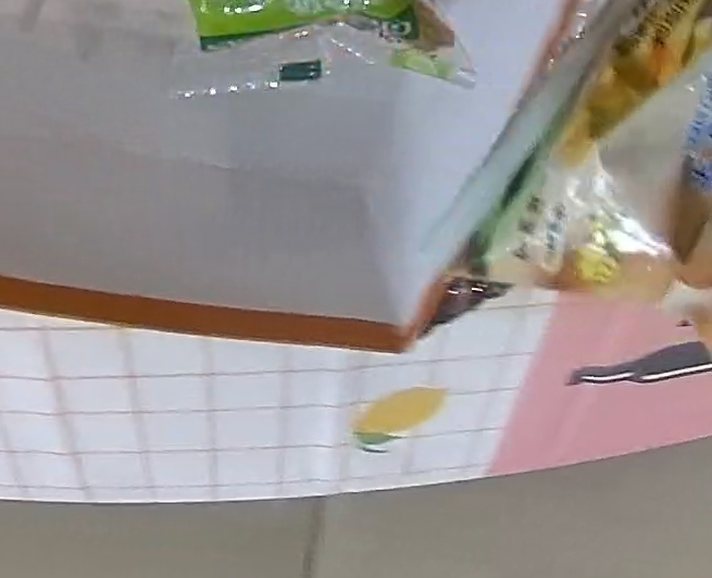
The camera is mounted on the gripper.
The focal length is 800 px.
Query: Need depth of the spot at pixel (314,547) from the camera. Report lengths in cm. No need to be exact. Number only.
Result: 73
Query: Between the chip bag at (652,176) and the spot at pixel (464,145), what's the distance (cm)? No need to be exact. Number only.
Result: 17
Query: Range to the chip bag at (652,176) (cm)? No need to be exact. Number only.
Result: 14
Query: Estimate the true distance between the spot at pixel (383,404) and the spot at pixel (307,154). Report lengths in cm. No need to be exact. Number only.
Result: 22
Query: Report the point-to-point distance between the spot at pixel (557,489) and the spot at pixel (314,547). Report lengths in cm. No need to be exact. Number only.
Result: 22
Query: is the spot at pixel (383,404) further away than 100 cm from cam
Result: no
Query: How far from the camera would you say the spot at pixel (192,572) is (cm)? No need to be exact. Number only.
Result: 70
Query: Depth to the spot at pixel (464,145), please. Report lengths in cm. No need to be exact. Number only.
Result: 30
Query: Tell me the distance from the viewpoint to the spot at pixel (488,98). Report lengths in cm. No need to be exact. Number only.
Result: 29
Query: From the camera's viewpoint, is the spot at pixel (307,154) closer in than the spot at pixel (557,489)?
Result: yes
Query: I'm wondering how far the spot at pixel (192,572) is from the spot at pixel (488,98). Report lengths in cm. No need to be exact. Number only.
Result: 56
